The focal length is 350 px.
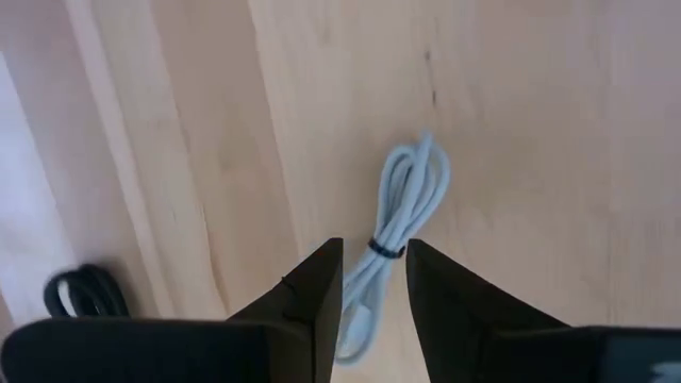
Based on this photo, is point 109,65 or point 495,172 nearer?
point 495,172

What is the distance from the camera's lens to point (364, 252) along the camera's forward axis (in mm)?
165

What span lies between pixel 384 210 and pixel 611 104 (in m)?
0.099

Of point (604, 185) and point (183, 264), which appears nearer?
point (604, 185)

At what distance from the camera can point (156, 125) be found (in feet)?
0.560

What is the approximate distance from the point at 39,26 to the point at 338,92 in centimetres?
15.6

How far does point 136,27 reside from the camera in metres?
0.162

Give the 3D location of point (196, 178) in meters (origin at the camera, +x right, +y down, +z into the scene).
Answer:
(-0.074, -0.008, 0.173)

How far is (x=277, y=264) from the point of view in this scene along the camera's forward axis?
175 millimetres

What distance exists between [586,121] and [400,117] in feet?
0.244

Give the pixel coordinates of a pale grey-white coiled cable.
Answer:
(401, 219)

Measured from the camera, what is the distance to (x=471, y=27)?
0.451 feet

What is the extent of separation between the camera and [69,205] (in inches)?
7.47

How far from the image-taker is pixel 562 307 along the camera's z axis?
0.154 metres

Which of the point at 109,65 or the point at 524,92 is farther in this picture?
the point at 109,65

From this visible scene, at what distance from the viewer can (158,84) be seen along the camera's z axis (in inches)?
6.54

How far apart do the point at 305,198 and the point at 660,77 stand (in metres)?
0.150

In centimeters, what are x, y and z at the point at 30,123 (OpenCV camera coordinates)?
(-16.9, -3.8, 18.3)
